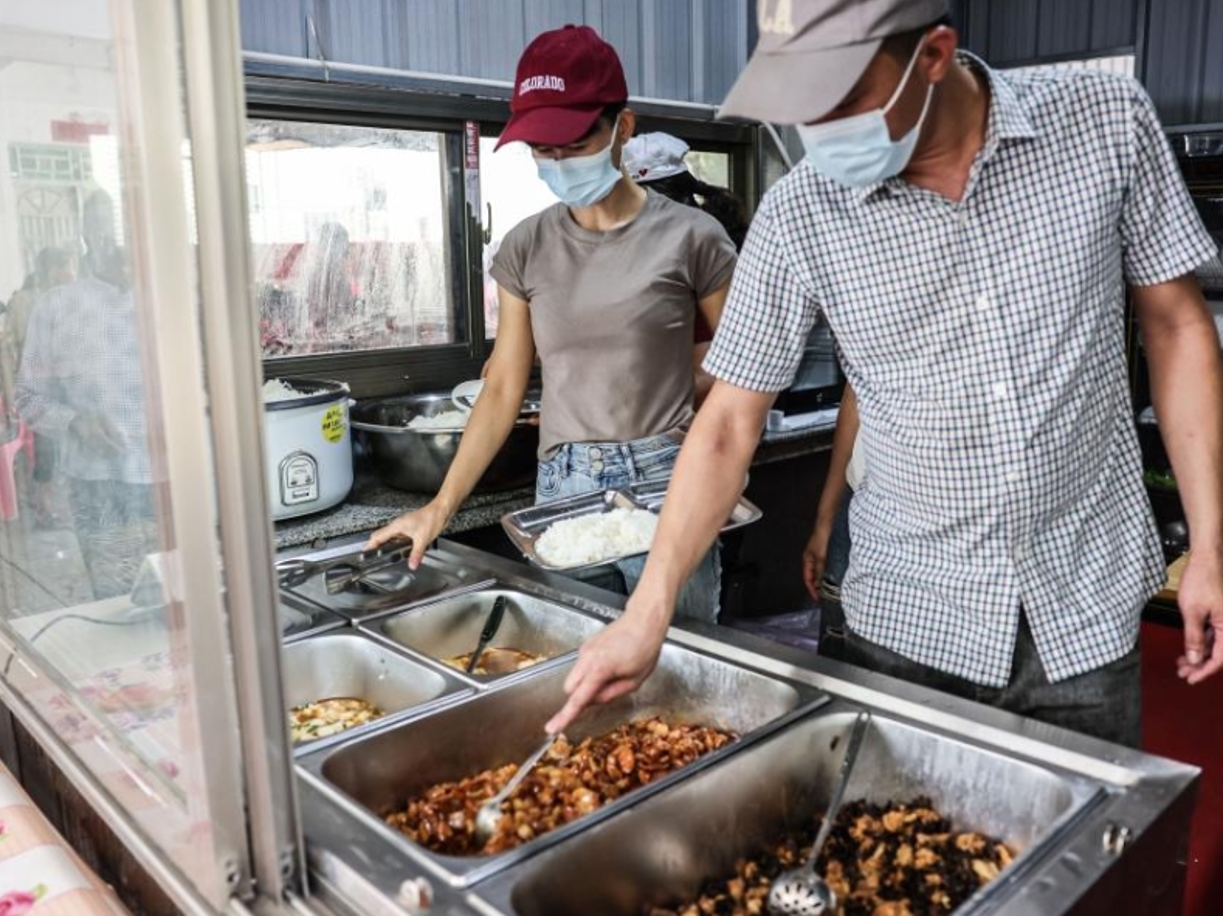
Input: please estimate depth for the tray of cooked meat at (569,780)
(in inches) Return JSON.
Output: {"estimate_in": 63}
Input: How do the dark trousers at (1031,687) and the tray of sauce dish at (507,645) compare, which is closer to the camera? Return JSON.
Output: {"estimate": "dark trousers"}
